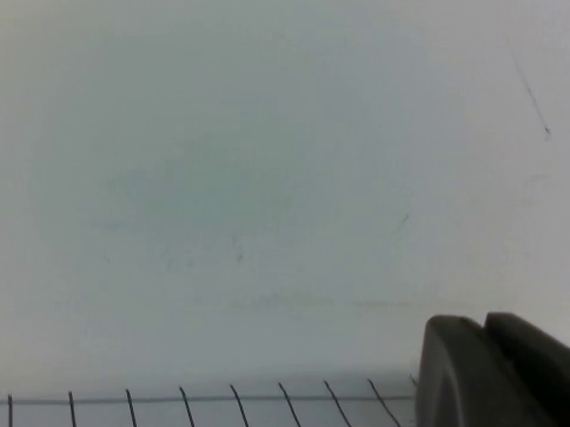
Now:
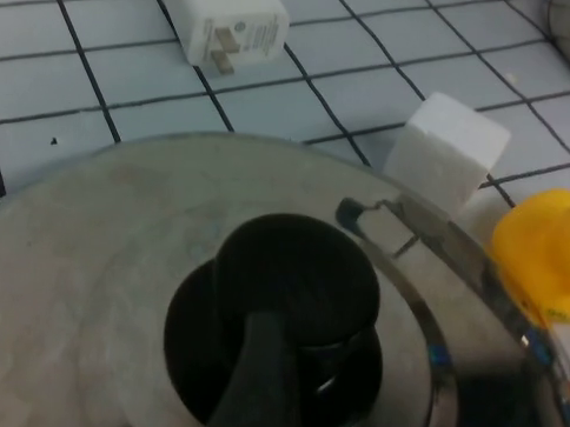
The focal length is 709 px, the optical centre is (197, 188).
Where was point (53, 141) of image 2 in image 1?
out of view
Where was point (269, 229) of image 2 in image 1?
out of view
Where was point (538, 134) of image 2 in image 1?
out of view
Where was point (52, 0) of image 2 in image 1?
out of view
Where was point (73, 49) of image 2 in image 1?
out of view
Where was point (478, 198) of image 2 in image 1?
out of view
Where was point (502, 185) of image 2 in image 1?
out of view
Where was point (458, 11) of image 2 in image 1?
out of view
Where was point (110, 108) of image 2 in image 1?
out of view
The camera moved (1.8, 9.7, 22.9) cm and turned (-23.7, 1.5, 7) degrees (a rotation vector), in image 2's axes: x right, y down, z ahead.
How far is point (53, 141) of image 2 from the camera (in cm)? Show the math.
In image 1: out of view, so can't triangulate
Depth by eye ≈ 27.1 cm
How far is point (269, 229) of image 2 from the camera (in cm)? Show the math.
In image 1: out of view, so can't triangulate
Depth by eye ≈ 15.4 cm
